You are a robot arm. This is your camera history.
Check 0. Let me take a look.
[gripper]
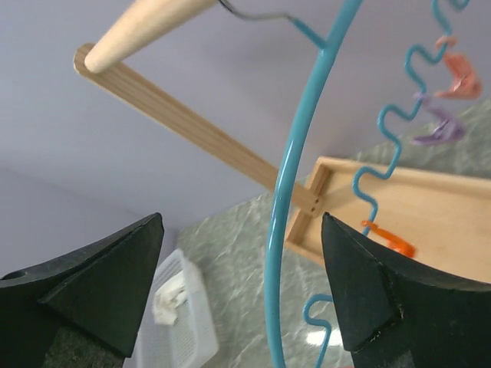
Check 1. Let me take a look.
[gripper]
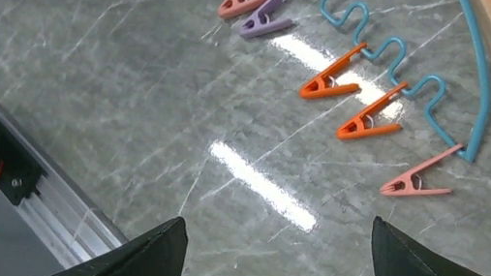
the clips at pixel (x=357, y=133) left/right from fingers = right: 7 centimeters
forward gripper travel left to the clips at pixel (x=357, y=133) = 18 centimeters
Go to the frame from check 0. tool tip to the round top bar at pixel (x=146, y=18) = 16 centimeters
